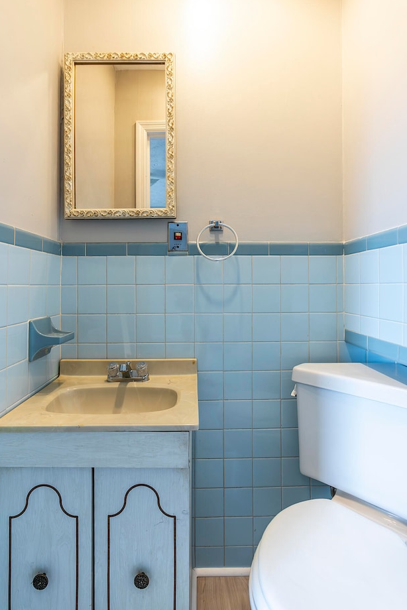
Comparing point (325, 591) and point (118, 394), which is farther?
point (118, 394)

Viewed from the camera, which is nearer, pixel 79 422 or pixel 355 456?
pixel 79 422

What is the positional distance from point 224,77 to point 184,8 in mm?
312

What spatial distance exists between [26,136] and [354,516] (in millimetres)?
1531

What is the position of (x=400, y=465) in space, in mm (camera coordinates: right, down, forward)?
(574, 467, 1052)

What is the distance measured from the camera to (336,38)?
4.82 feet

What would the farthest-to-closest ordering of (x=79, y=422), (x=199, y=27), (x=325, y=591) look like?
(x=199, y=27) → (x=79, y=422) → (x=325, y=591)

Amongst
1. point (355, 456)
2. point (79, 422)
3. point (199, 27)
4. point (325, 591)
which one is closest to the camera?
point (325, 591)

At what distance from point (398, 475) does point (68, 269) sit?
1.35 meters

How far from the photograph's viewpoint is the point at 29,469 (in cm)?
97

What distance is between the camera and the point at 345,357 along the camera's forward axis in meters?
1.49

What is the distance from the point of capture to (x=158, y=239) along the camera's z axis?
1.47 m

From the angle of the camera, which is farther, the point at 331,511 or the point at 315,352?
the point at 315,352

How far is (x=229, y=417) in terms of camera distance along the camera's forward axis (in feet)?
4.87

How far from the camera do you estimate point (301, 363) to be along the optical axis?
1476 millimetres

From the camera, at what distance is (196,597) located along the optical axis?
4.47ft

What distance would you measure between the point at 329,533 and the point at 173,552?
0.42 m

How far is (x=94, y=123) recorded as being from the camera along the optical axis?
1428mm

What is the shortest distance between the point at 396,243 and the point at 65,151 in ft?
4.11

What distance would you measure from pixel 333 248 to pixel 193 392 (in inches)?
32.3

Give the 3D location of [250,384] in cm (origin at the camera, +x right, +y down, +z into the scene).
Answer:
(19, 33, 149)

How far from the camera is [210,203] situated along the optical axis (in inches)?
57.8

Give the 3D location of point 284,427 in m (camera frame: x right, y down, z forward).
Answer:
(0.34, 0.50, 1.49)
